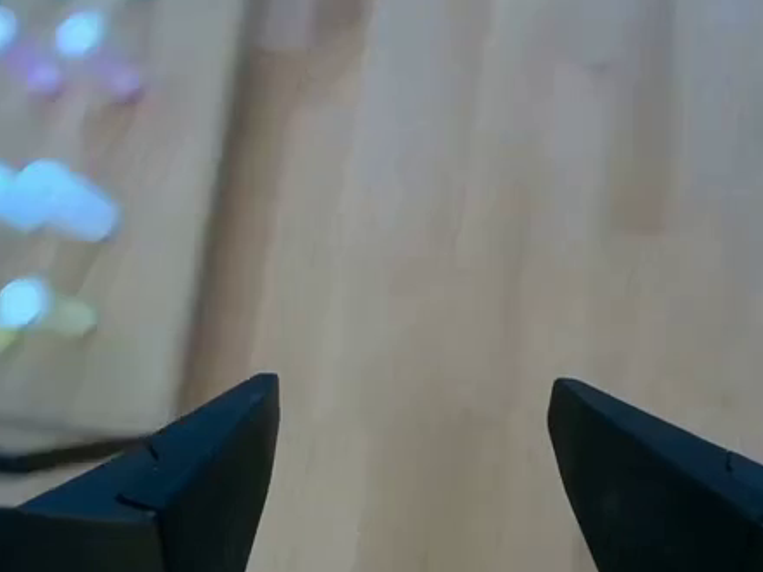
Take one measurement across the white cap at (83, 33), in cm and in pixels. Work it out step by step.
Actual size: about 2.9 cm
Edge pixels: (56, 33), (104, 33)
Apparent size = 104 - 56 = 48 px
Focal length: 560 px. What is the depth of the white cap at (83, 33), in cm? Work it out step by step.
Distance = focal length * actual size / apparent size = 560 * 2.9 / 48 = 33.8 cm
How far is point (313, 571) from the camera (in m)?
0.377
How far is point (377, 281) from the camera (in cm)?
40.7
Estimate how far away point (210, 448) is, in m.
0.074
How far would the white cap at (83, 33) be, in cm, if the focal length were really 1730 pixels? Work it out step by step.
Distance = focal length * actual size / apparent size = 1730 * 2.9 / 48 = 104.5 cm
